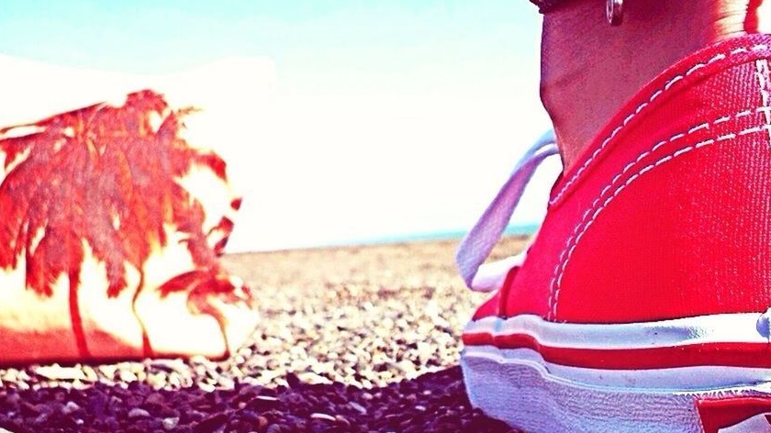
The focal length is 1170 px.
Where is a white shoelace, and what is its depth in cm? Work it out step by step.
Position in the image: (500, 223)
Edge pixels: (468, 287), (549, 131)
Size in the image = √((549 - 468)² + (287 - 131)²) = 176 px
Real size ≈ 4.1 cm
Depth = focal length × real size / size in the image = 1170 × 4.1 / 176 = 27.3 cm
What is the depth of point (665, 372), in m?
0.191
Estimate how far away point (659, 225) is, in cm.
19.6
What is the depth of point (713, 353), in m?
0.185
